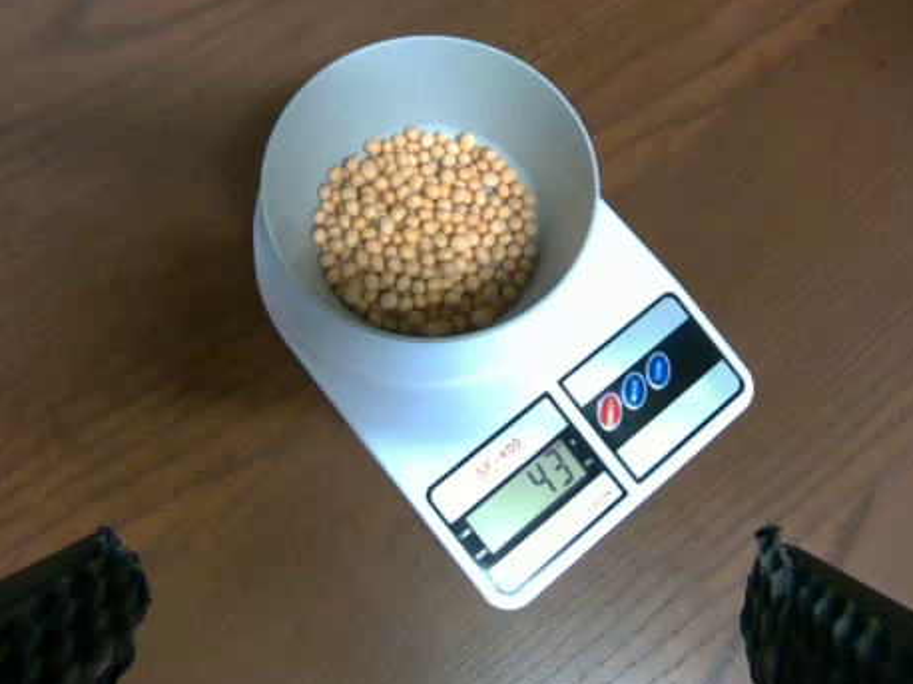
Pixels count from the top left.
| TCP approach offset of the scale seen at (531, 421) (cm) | 16.2 |
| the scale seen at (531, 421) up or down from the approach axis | down |
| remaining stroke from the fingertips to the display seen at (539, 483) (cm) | 14.8 |
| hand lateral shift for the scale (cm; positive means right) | 3.5 |
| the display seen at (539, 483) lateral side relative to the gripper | right |
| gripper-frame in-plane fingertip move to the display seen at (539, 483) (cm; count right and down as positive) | 3.8, 9.6 |
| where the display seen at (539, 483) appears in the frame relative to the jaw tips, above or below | above |
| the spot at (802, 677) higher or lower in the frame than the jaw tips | lower |
